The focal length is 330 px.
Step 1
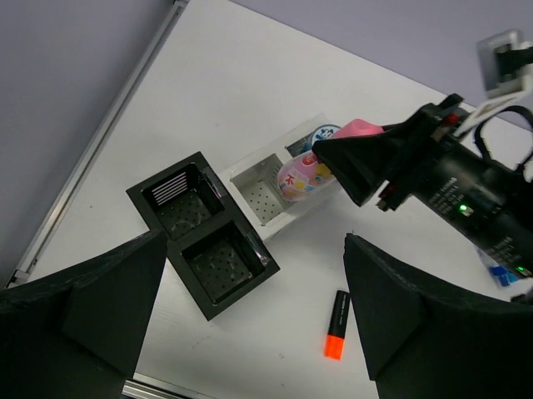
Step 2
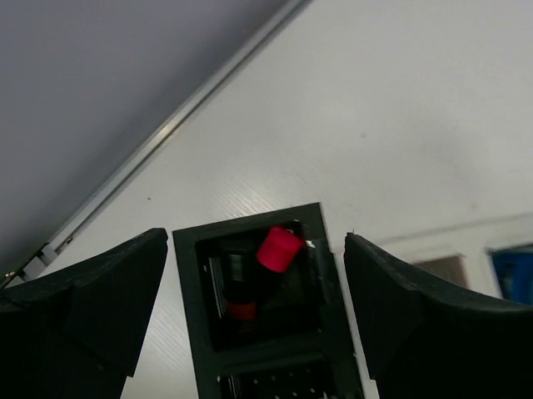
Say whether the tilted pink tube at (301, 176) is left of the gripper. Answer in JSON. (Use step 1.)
{"value": false}
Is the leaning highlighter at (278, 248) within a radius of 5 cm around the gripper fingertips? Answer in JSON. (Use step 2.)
{"value": false}
